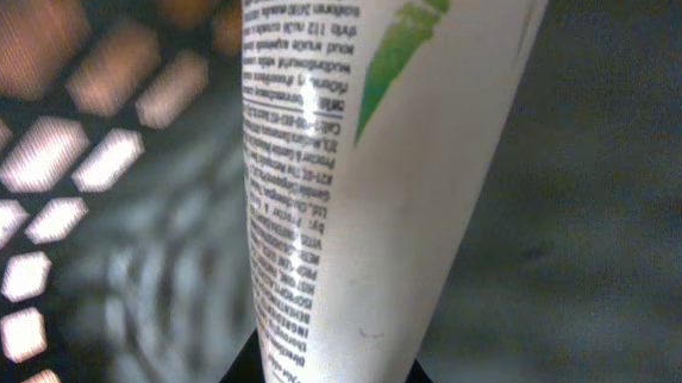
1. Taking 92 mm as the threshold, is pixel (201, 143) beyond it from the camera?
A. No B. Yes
B
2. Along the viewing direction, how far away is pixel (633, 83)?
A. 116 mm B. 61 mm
A
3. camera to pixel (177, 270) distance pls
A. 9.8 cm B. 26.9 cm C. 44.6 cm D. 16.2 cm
D
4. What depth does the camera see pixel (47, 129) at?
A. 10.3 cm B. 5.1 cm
A
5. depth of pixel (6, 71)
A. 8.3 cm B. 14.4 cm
A
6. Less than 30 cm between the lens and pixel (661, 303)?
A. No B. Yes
B
